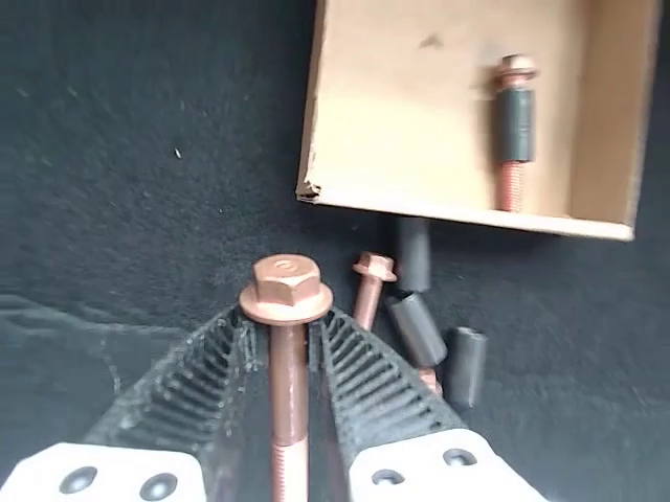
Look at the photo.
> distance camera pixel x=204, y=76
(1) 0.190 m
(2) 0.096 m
(1) 0.190 m
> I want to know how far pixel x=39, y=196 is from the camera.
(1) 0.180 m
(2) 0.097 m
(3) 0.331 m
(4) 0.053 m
(1) 0.180 m
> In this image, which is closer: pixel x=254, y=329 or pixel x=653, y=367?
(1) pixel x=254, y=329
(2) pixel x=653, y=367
(1) pixel x=254, y=329
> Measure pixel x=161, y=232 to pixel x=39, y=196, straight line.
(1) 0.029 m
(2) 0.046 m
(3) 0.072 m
(2) 0.046 m
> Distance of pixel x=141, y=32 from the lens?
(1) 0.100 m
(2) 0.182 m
(2) 0.182 m
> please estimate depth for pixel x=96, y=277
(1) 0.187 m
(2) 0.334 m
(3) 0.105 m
(1) 0.187 m
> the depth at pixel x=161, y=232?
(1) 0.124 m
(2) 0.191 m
(2) 0.191 m
